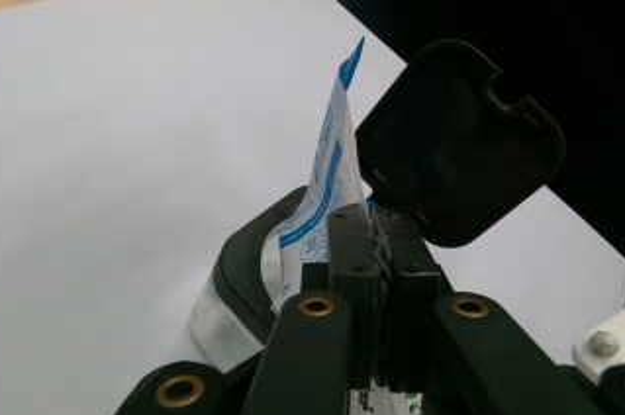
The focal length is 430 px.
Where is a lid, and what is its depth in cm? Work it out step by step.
Location: (459, 151)
Edge pixels: (390, 90), (515, 206)
Apparent size = sqrt((515 - 390)**2 + (206 - 90)**2) = 171 px
Physical size ~ 7.3 cm
Depth = focal length * physical size / apparent size = 430 * 7.3 / 171 = 18.4 cm
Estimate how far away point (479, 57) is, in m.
0.166
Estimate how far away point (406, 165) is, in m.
0.195
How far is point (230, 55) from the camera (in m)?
0.345
